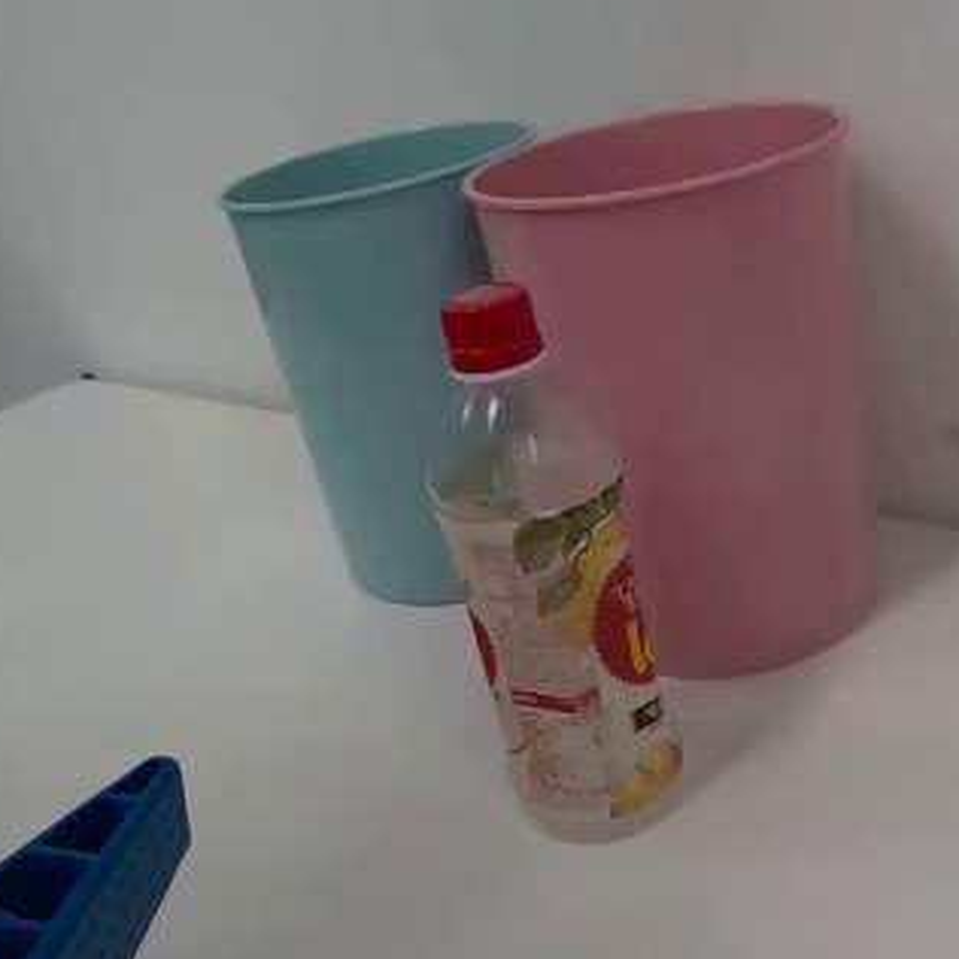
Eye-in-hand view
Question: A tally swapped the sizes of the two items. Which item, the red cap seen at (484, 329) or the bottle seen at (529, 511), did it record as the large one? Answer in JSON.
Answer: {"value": "the red cap"}

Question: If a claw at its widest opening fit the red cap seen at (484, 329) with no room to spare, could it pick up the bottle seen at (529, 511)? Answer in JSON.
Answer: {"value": "no"}

